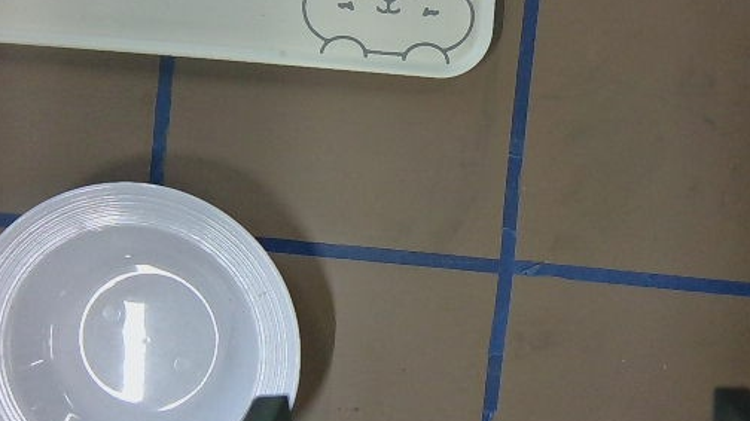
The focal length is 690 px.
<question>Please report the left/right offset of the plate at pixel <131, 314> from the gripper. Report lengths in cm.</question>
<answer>Roughly 22.9 centimeters to the left for the plate at pixel <131, 314>.</answer>
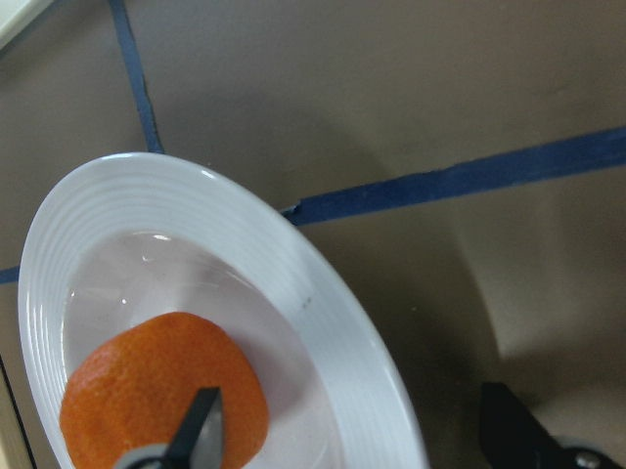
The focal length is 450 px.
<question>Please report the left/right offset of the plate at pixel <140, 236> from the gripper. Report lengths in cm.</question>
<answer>Roughly 8.3 centimeters to the left for the plate at pixel <140, 236>.</answer>
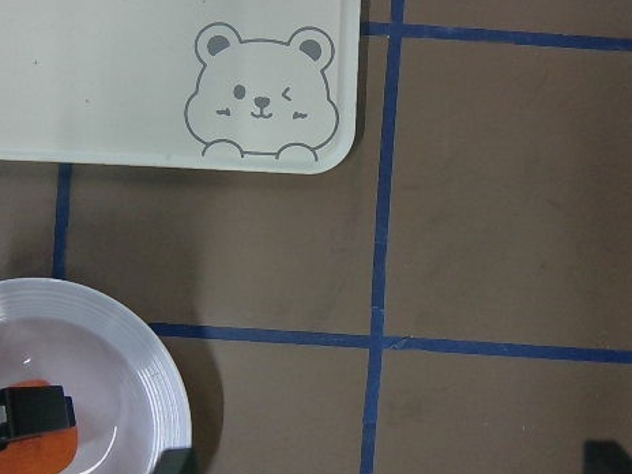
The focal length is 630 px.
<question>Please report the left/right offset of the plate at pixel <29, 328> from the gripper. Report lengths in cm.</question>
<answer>Roughly 24.0 centimeters to the left for the plate at pixel <29, 328>.</answer>
